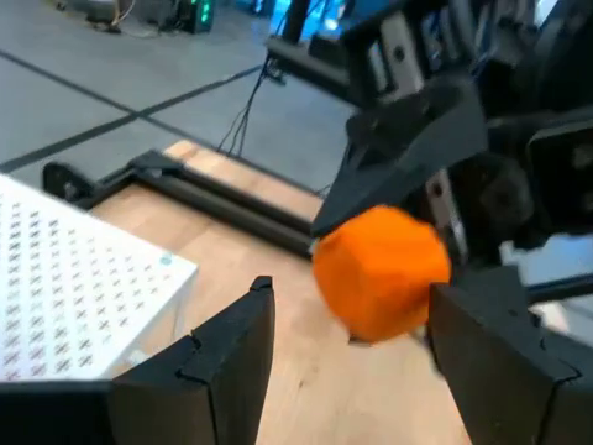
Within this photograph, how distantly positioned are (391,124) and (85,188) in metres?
0.47

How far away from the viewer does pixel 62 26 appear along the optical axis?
3.45 m

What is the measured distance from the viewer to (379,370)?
45.0cm

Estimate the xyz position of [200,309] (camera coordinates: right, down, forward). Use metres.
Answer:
(-0.106, 0.097, 0.448)

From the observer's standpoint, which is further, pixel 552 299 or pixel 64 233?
pixel 552 299

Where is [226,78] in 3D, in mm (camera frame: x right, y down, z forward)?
(-624, -1294, 3634)

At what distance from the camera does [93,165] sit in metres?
2.04

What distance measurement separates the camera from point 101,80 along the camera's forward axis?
9.344ft

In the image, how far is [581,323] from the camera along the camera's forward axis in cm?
210.8

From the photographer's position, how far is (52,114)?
90.74 inches

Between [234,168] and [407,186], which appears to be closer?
[407,186]

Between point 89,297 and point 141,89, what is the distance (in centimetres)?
299.7

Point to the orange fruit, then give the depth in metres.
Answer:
(381, 272), 0.107 metres

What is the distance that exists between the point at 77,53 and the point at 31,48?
0.29 m

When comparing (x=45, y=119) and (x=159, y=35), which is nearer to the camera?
(x=45, y=119)

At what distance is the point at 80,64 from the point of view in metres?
2.95

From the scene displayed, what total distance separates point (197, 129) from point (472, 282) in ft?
8.85

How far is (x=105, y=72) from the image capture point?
2.98 meters
